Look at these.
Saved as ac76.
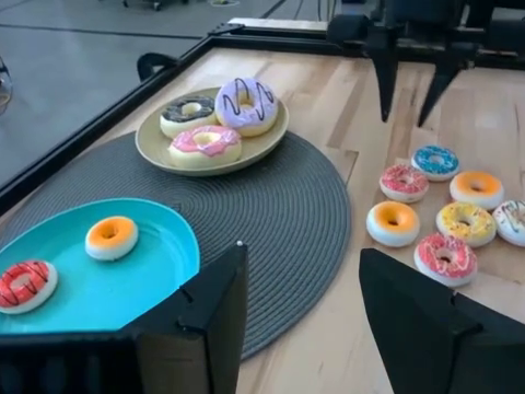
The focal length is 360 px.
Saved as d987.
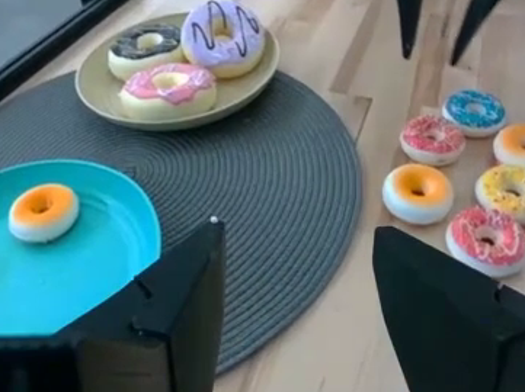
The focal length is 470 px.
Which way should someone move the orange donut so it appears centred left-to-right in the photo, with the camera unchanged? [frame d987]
Right
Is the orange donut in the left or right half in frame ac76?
Left
